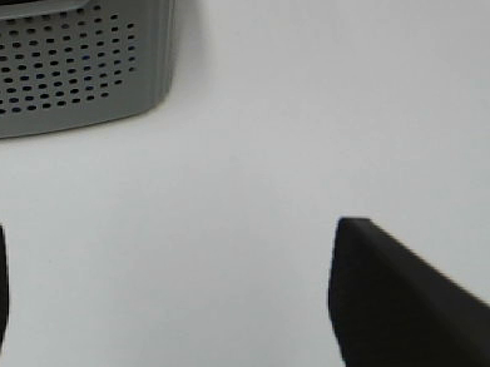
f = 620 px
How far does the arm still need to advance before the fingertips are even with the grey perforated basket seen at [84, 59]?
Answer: Approximately 28.7 centimetres.
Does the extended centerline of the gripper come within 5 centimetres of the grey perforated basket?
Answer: no
